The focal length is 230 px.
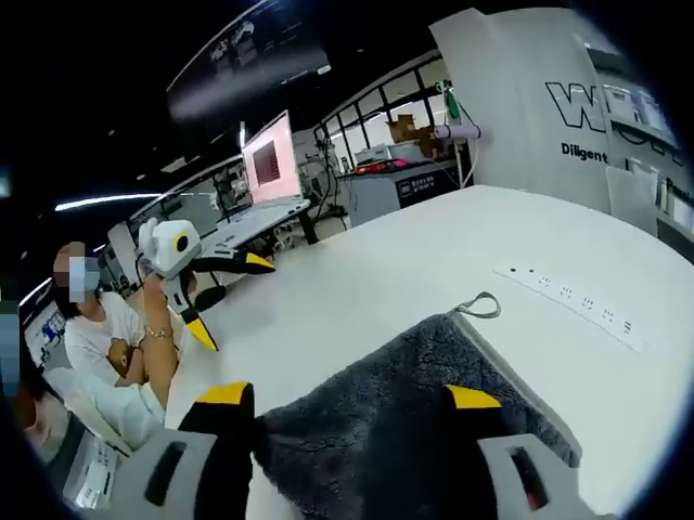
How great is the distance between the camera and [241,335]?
0.43 metres

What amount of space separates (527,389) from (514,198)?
789mm

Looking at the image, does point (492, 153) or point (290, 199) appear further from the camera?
point (492, 153)

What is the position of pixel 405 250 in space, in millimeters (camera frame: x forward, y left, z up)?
(546, -140, 68)

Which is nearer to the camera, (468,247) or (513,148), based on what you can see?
(468,247)

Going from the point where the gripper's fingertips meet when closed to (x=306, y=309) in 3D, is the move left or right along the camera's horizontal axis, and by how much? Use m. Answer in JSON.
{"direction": "left", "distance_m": 0.095}

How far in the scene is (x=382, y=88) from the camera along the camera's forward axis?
324.5 cm

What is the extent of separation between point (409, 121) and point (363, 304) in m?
2.76

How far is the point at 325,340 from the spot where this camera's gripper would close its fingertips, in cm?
24.2

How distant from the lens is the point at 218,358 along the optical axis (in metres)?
0.39

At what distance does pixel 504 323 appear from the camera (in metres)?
0.27

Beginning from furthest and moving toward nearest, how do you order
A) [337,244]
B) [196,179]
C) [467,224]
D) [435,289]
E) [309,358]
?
1. [196,179]
2. [337,244]
3. [467,224]
4. [435,289]
5. [309,358]

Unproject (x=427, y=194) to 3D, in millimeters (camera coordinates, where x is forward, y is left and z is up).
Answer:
(2259, -870, 917)

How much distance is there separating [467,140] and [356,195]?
5.136 ft

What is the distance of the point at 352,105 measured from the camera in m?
4.21

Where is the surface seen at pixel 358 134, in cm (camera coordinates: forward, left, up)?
(470.4, -25.2, 346.3)

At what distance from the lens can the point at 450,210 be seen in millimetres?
700

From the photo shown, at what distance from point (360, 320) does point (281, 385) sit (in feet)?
0.55

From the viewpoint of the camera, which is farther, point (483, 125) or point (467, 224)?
point (483, 125)

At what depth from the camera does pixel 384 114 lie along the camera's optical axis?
3705 mm

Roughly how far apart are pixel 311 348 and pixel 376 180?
7.389 feet

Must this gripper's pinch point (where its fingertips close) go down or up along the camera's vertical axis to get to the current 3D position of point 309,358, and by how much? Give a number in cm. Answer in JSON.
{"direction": "down", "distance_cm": 6.9}

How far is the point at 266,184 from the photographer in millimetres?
822

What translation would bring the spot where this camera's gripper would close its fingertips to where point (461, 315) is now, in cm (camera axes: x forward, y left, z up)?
(18.8, -16.2, -0.2)

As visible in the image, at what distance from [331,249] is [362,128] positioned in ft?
16.58

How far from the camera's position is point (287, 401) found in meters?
0.27

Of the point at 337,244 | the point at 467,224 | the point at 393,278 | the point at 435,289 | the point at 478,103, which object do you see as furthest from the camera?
the point at 478,103
